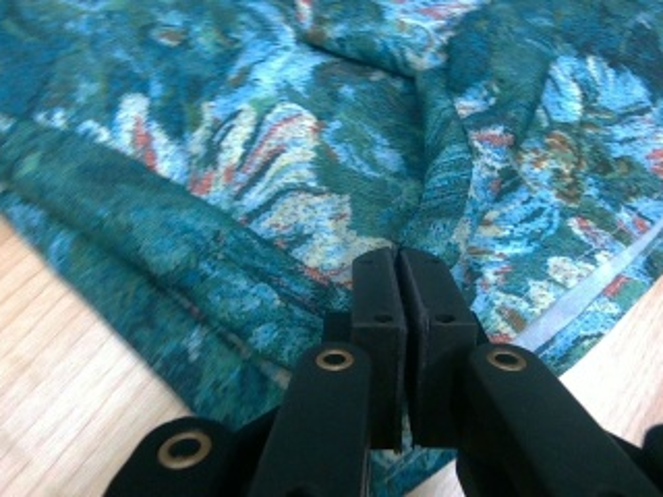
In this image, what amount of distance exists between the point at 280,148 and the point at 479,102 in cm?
5.8

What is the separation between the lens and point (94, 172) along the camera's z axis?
0.103 m

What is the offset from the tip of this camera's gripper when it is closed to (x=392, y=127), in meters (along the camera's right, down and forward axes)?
(0.002, -0.040, 0.005)

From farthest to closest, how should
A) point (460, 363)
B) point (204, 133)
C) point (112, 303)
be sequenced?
point (204, 133), point (112, 303), point (460, 363)

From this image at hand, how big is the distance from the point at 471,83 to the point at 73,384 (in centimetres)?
13.1

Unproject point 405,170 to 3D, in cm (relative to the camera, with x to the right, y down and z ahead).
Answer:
(1.8, -1.9, 11.0)

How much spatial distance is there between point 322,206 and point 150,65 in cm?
6.6

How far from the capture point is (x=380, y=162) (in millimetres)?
110

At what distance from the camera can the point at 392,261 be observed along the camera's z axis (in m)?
0.095

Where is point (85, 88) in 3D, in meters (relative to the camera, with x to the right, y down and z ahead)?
(-0.064, -0.042, 0.119)

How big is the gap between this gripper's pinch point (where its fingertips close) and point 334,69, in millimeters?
64

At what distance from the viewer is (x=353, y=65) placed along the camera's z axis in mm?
133

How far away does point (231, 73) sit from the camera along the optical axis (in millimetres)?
125

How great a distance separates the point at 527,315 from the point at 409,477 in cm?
4.1

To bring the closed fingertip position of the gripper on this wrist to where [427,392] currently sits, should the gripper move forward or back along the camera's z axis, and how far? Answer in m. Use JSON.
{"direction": "back", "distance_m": 0.040}

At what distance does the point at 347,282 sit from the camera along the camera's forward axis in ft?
0.313

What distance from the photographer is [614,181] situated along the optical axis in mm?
110

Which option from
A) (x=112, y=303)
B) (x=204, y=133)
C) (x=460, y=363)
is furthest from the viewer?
(x=204, y=133)

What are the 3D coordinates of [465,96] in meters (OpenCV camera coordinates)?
(0.038, -0.043, 0.126)

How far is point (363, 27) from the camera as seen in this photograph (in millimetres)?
137

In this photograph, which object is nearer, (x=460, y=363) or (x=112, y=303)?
(x=460, y=363)

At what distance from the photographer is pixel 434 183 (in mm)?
104

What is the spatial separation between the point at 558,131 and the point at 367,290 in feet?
0.256

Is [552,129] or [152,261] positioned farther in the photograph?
[552,129]

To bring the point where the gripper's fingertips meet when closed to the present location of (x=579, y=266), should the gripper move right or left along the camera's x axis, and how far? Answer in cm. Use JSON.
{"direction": "right", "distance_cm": 4.1}

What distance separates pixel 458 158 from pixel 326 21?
6.7 centimetres

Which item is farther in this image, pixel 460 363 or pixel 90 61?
pixel 90 61
